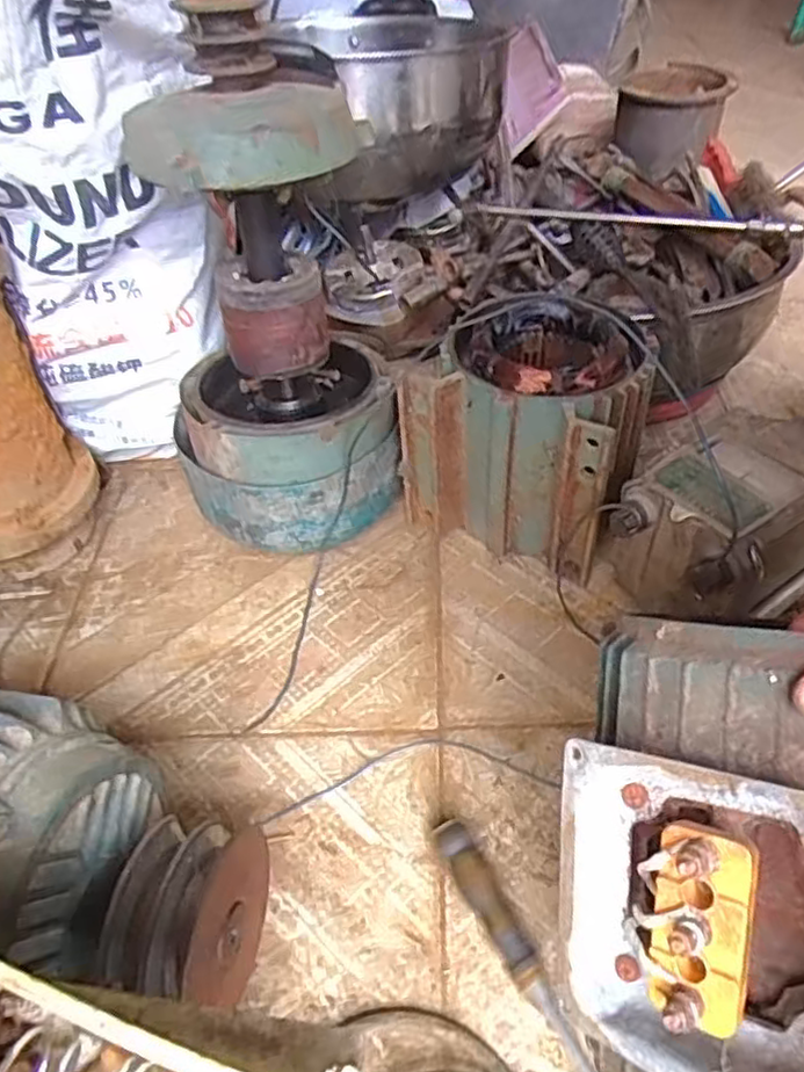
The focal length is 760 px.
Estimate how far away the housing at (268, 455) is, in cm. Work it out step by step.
Opposite edges: (175, 445), (399, 445)
Actual size ~ 19.2 cm
Size in the image = 399 - 175 = 224 px
Depth = focal length * actual size / size in the image = 760 * 19.2 / 224 = 65.1 cm
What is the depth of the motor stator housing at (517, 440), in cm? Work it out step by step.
Opposite edges: (577, 299), (577, 583)
Actual size ~ 23.6 cm
Size in the image = 583 - 299 = 284 px
Depth = focal length * actual size / size in the image = 760 * 23.6 / 284 = 63.2 cm
